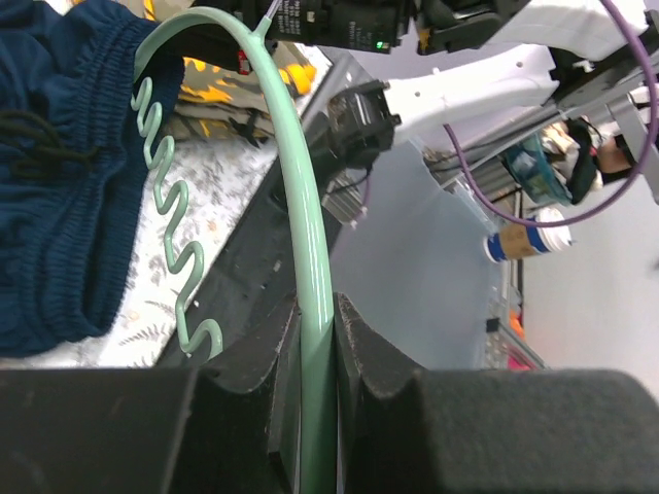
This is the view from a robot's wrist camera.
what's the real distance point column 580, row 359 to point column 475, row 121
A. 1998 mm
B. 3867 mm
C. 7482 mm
A

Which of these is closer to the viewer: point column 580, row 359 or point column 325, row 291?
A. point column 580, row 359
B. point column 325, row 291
B

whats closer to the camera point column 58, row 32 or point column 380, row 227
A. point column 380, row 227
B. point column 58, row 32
B

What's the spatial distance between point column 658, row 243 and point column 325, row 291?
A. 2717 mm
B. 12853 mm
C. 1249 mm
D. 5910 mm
A

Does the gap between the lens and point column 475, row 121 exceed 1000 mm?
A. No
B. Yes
A

